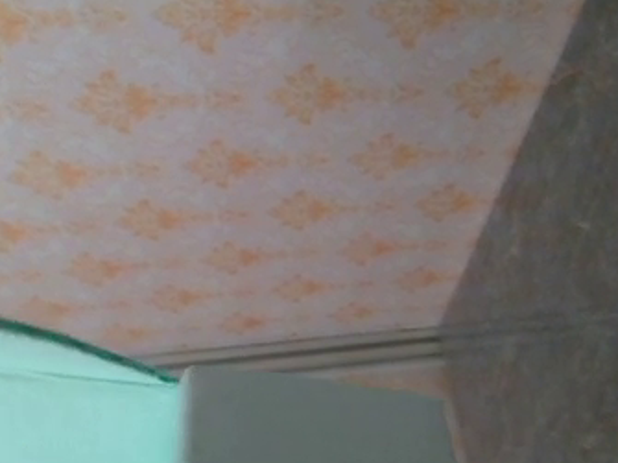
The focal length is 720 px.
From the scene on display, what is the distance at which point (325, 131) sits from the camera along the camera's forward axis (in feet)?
1.72

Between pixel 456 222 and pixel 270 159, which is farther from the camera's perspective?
pixel 456 222

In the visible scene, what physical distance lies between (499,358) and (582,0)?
1.018 feet

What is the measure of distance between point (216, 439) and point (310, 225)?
53.5 centimetres

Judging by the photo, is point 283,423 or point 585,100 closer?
point 283,423

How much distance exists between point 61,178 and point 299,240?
211mm

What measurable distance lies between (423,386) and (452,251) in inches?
9.03

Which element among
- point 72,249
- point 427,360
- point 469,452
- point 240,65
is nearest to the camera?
point 240,65

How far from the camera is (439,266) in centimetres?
71.8

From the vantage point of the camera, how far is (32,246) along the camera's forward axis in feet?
2.01

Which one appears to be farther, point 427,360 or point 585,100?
point 427,360

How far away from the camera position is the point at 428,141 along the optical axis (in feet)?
1.79

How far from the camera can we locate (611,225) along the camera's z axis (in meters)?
0.41

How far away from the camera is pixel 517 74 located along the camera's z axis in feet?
1.60

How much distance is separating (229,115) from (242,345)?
0.40 m

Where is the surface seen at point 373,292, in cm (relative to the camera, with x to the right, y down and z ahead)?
(6.8, 6.5, 75.6)

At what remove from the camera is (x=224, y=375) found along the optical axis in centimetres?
10.7

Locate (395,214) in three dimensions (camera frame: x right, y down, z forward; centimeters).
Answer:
(7.6, -1.4, 62.8)

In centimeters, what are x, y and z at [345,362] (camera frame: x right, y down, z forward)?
(4.4, 15.6, 84.8)

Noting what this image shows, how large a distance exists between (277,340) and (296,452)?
2.442ft

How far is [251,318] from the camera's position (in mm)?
779

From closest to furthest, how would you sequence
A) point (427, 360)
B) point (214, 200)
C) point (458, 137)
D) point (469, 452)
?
point (458, 137) → point (214, 200) → point (469, 452) → point (427, 360)

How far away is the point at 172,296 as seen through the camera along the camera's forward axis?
71.7 centimetres
